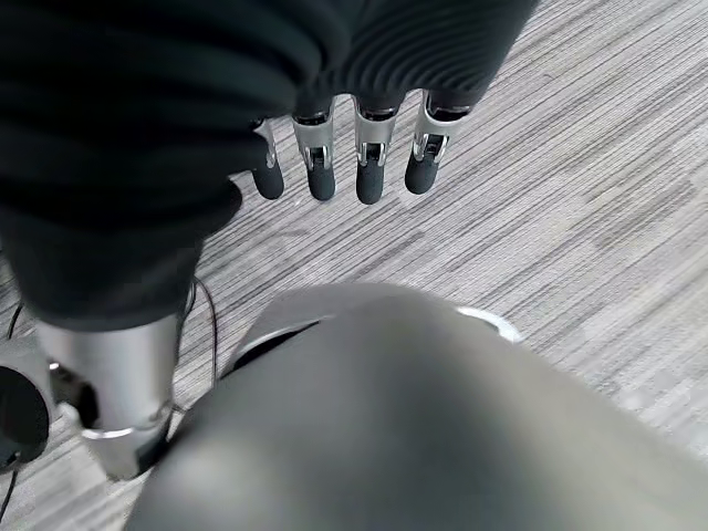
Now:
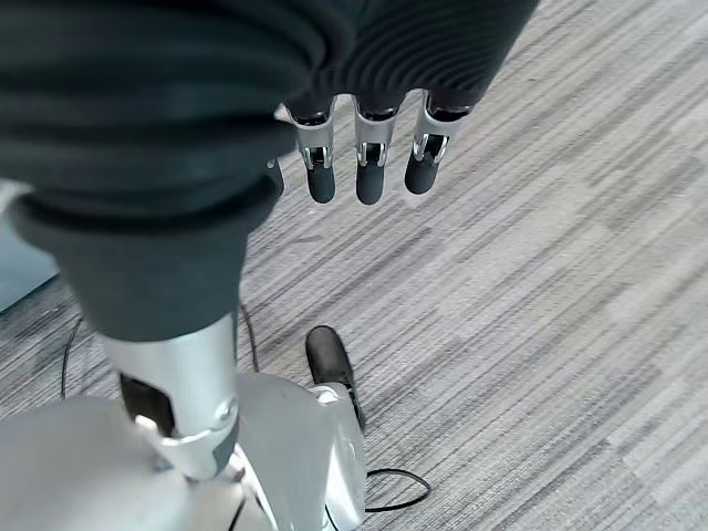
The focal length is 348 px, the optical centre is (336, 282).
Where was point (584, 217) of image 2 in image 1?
[576, 233]
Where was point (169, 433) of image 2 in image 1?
on the gripper
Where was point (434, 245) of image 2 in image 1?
[425, 250]
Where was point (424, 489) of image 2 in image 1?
hidden
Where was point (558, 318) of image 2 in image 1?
[536, 333]
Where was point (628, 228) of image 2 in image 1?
[615, 248]
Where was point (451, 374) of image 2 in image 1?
hidden
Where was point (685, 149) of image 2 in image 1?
[681, 171]
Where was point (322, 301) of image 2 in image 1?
hidden
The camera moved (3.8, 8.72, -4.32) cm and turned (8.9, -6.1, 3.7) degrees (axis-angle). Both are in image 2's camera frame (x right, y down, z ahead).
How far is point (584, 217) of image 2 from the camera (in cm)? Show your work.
In image 1: (576, 233)
Lens distortion: small
Without the rotation = (576, 233) rotated by (-8.9, 6.1, -3.7) degrees = (629, 268)
Parallax in y = 268 - 217 = 51 px
Pixels from centre = 268 - 282 = -14 px
Depth = (focal length * move down - pixels from centre * move ahead) / parallax = (348 * 8.72 - (-14) * (-4.32)) / 51 = (3034.56 - 60.48) / 51 = 2974.08 / 51 = 58.3 cm
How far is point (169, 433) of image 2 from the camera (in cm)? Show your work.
In image 1: it moves with the camera, so can't triangulate
Estimated depth ~ 8.8 cm
